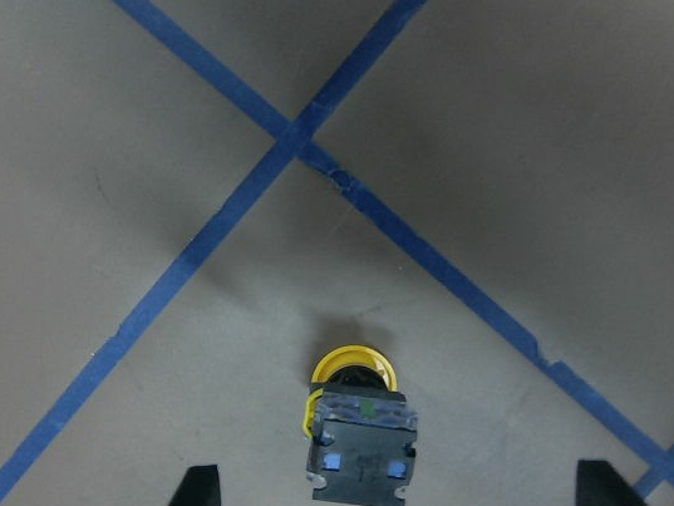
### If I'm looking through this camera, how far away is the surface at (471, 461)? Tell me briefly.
Looks like 27.5 cm.

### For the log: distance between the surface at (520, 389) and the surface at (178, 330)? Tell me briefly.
It comes to 16.0 cm.

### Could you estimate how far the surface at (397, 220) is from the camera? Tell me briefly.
It's roughly 25.9 cm from the lens.

